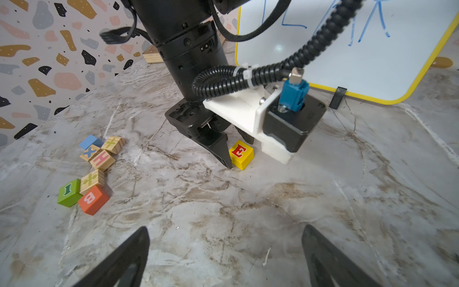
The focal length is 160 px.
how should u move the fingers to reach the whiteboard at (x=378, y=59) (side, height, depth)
20.6cm right, 8.5cm up and 18.2cm forward.
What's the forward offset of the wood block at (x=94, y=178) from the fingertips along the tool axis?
14.4cm or so.
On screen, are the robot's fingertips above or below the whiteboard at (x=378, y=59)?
In the photo, the robot's fingertips are below the whiteboard at (x=378, y=59).
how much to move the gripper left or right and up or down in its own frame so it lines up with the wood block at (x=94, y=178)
It's 21.5cm left and 7.7cm down.
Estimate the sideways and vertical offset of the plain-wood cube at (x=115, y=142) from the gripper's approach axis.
Shift 21.0cm left and 4.8cm down.
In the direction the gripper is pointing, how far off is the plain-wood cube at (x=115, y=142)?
Approximately 20.5cm.
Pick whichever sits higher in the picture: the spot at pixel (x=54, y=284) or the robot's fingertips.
In the picture, the robot's fingertips appear higher than the spot at pixel (x=54, y=284).
